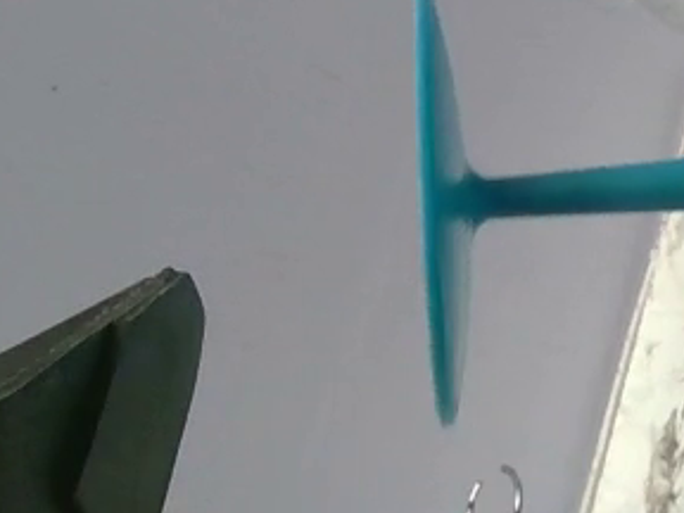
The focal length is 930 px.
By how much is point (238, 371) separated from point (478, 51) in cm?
31.9

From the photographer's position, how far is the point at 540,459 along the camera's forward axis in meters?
0.772

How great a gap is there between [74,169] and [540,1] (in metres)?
0.402

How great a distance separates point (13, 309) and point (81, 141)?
4.65 inches

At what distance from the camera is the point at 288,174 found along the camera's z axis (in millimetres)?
706

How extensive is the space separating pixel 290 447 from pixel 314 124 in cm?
23.8

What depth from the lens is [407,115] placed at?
2.418ft

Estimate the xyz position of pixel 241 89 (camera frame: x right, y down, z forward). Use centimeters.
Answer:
(-7.2, -12.3, 69.4)

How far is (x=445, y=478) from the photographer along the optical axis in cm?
74.4

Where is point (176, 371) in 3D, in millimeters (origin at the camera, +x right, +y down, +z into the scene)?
(-25, 17, 152)

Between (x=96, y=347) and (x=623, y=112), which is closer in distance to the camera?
(x=96, y=347)

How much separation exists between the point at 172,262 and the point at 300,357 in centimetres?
11.6

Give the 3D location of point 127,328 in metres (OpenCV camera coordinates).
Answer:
(-0.028, 0.009, 0.132)

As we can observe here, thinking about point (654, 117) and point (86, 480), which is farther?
point (654, 117)

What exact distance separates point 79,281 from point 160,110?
0.128m

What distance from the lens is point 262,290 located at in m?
0.698

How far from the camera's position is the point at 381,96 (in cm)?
73.0

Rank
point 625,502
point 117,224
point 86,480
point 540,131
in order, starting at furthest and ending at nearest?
point 540,131 → point 625,502 → point 117,224 → point 86,480

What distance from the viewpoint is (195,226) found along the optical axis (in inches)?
26.89

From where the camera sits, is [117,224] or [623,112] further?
[623,112]

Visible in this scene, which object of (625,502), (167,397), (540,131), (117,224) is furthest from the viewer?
(540,131)

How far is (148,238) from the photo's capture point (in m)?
0.673

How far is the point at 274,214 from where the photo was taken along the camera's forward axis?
0.701 m
